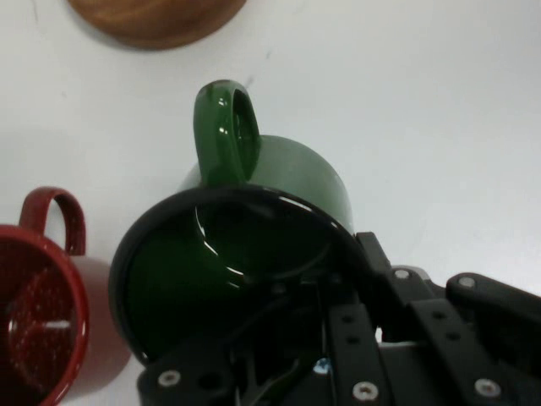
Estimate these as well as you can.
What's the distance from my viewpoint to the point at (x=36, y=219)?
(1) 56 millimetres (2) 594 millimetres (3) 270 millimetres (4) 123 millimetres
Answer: (3)
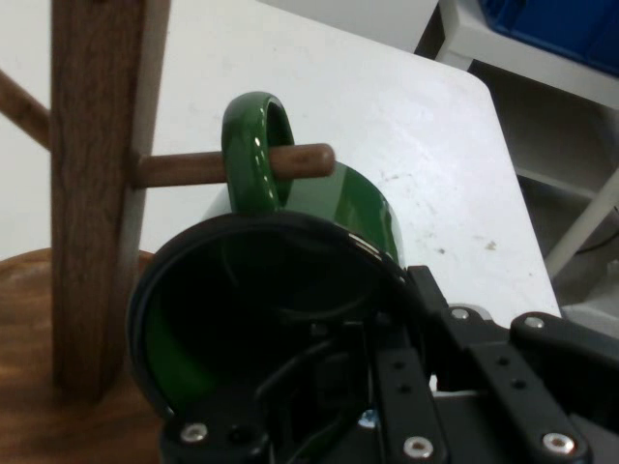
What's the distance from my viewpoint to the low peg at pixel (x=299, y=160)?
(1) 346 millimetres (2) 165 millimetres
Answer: (2)
